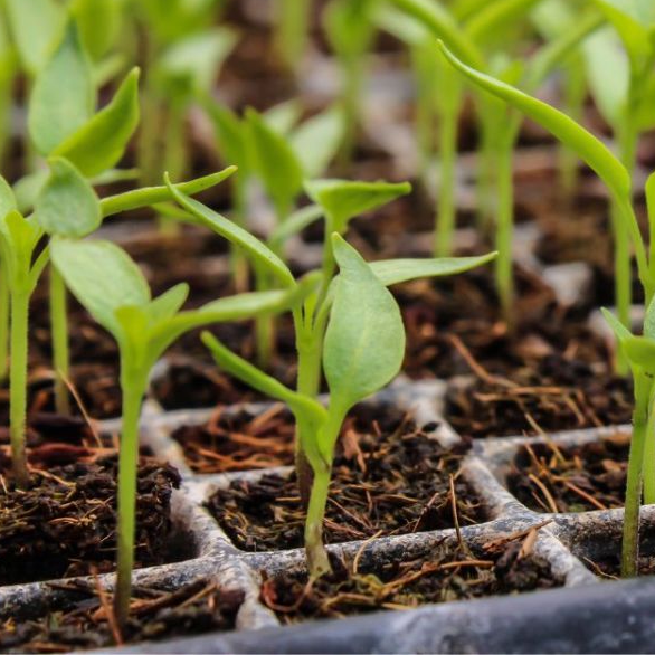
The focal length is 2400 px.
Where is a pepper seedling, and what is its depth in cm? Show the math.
Position in the image: (141, 354)
Opposite edges: (122, 623), (135, 263)
Size in the image = √((135 − 122)² + (623 − 263)²) = 360 px
Physical size ≈ 4.3 cm
Distance = focal length × physical size ÷ size in the image = 2400 × 4.3 ÷ 360 = 28.7 cm
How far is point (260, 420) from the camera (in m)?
0.381
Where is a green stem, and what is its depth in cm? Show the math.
Position in the image: (127, 478)
Opposite edges: (120, 626), (130, 352)
Size in the image = √((130 − 120)² + (626 − 352)²) = 274 px
Physical size ≈ 3.4 cm
Distance = focal length × physical size ÷ size in the image = 2400 × 3.4 ÷ 274 = 29.8 cm
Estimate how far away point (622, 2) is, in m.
0.348
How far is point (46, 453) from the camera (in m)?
0.358
